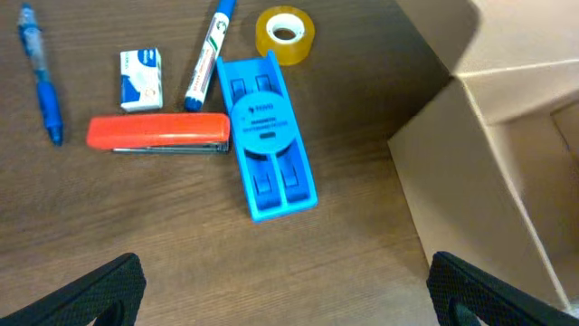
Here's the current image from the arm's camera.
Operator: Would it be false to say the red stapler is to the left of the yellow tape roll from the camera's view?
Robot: No.
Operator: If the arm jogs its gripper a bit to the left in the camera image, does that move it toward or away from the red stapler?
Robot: Toward.
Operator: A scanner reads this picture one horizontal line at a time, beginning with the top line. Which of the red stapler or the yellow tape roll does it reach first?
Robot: The yellow tape roll.
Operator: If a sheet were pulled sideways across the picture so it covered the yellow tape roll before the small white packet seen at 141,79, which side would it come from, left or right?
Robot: Right.
